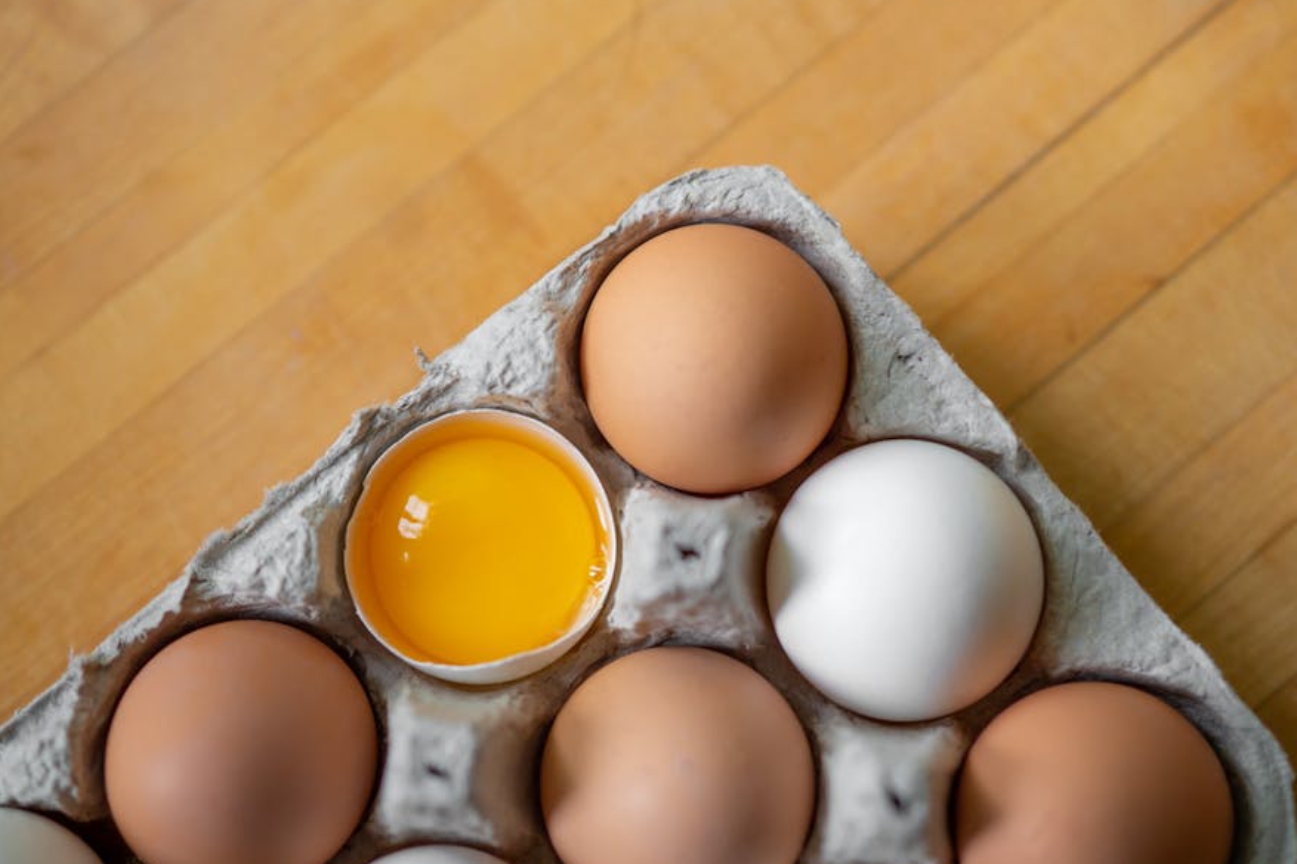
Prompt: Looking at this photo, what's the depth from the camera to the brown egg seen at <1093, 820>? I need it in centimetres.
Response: 29.1

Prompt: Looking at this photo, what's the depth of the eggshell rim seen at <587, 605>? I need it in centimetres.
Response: 30.5

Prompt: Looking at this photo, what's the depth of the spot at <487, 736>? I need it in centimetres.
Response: 30.3

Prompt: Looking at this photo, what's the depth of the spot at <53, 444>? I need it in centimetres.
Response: 37.5

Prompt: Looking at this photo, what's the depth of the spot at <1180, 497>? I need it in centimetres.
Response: 37.5

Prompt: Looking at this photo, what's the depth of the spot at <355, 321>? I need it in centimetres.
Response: 38.0

